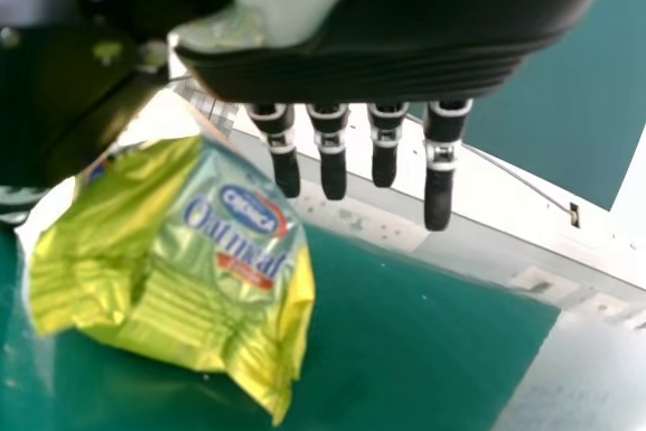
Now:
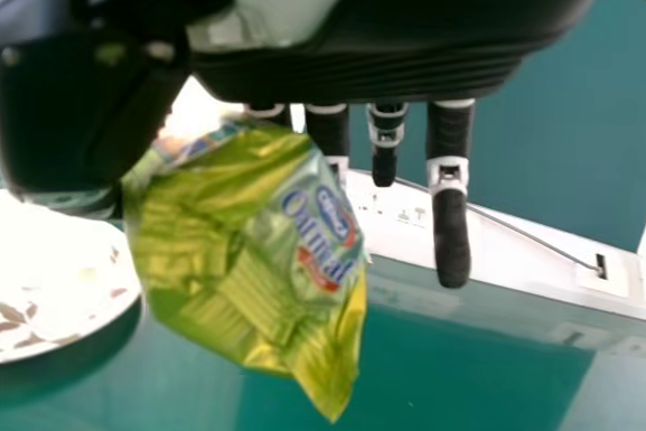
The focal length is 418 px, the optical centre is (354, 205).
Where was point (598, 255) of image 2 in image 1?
[572, 204]
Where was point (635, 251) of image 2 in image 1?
[608, 208]
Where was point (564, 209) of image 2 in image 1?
[541, 153]
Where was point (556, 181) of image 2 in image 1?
[536, 123]
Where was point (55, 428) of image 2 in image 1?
out of view
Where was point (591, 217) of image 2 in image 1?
[567, 166]
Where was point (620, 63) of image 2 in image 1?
[609, 16]
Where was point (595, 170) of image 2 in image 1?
[574, 118]
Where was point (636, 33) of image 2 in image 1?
out of view
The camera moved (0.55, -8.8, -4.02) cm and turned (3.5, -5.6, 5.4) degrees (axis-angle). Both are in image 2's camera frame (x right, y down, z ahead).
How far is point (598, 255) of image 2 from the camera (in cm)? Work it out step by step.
In image 1: (572, 204)
Lens distortion: too large to triangulate
Estimated depth: about 66.8 cm
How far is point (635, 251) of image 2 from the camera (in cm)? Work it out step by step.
In image 1: (608, 208)
Lens distortion: too large to triangulate
Estimated depth: about 70.5 cm
